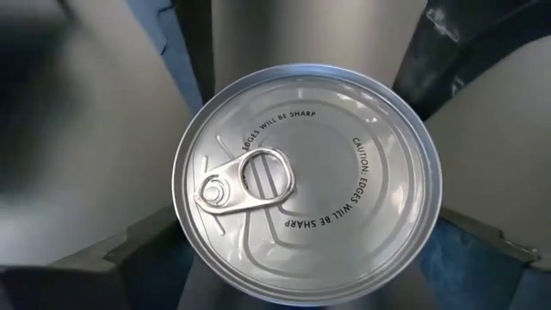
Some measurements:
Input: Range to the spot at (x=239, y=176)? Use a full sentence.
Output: The scene depth at the spot at (x=239, y=176) is 8.7 centimetres.
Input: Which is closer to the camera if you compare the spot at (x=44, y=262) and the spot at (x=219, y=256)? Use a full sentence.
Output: The spot at (x=44, y=262) and the spot at (x=219, y=256) differ in depth, and the closer of them is the spot at (x=219, y=256).
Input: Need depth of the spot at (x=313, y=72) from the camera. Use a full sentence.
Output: The spot at (x=313, y=72) appears at a camera distance of 9.6 centimetres.
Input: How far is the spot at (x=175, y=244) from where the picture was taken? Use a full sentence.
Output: The spot at (x=175, y=244) lies at roughly 8.3 centimetres from the camera.
